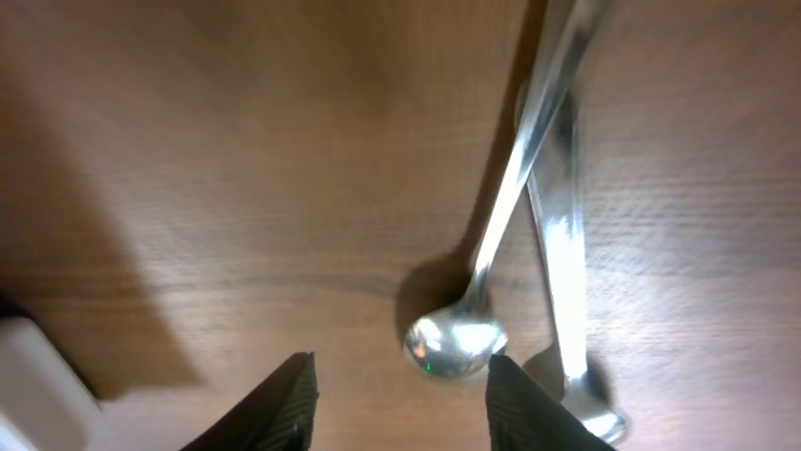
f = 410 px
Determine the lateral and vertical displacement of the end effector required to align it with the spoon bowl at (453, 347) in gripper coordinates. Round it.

It's 3 cm right and 6 cm down in the gripper's frame.

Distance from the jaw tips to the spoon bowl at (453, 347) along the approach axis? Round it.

About 7 cm, forward only.

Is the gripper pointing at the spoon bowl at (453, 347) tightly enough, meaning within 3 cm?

No

